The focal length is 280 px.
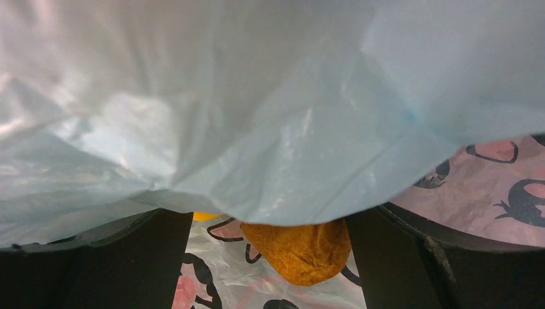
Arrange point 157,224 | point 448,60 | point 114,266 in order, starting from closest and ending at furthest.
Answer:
point 114,266 < point 157,224 < point 448,60

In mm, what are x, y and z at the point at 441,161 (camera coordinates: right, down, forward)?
(94, 3, 152)

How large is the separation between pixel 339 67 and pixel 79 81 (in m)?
0.16

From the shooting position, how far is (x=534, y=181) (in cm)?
13.8

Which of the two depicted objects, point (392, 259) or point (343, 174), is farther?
point (343, 174)

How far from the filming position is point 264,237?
0.16m

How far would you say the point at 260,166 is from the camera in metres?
0.16

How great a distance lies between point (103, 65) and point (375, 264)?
188 mm

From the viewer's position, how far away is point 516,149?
0.14m

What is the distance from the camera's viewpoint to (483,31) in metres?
0.14

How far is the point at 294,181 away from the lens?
0.16 m

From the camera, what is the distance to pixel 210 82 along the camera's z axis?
16.3cm

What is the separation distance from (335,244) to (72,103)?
0.19 m

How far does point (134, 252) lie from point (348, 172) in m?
0.11

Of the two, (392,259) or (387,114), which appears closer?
(392,259)

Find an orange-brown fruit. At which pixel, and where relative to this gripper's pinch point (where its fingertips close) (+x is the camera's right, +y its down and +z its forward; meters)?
(302,251), offset (0.019, 0.037, 0.007)

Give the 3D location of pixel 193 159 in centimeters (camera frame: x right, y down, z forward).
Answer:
(-4.6, 0.2, 16.4)

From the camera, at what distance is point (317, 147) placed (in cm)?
15.7
